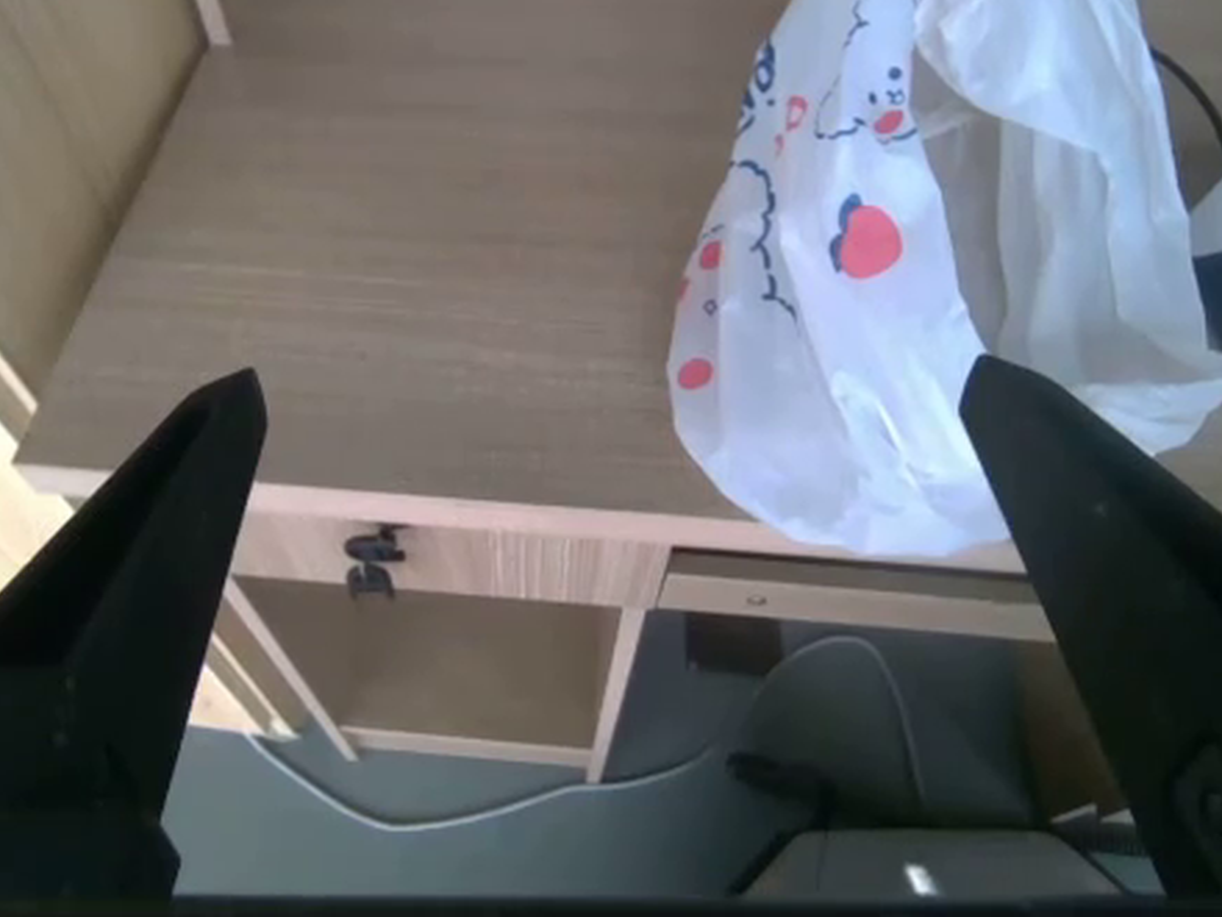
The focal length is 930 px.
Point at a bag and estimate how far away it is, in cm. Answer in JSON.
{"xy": [909, 220], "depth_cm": 33.3}
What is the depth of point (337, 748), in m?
1.072
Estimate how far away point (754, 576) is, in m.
0.518
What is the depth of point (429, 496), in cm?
42.9
